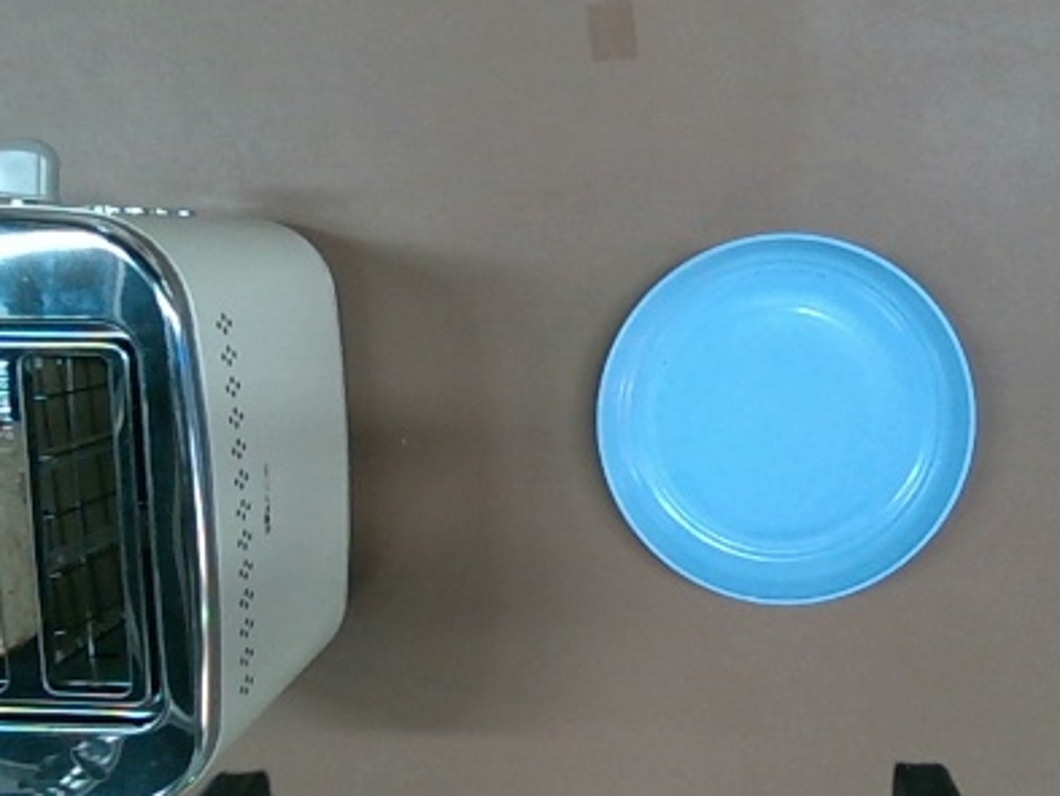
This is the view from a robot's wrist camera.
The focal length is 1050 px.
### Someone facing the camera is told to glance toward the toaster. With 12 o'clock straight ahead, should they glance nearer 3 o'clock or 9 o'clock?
3 o'clock.

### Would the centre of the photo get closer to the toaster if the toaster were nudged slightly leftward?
No.

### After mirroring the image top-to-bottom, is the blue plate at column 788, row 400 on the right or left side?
Right.

